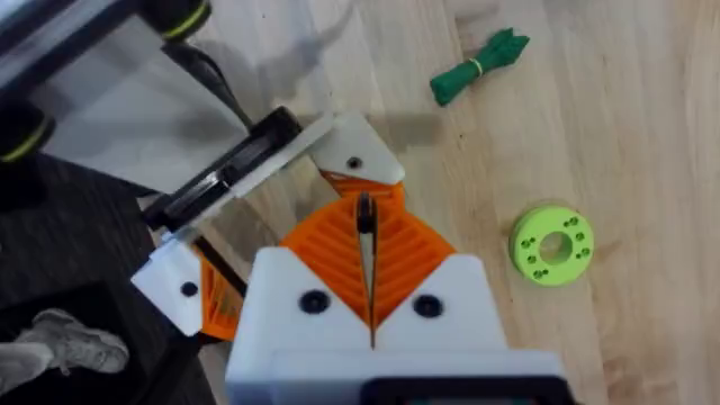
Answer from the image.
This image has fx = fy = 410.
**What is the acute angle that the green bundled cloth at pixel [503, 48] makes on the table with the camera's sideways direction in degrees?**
35

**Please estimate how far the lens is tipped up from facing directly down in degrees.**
12

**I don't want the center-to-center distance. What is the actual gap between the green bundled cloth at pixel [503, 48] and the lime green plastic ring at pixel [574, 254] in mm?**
146

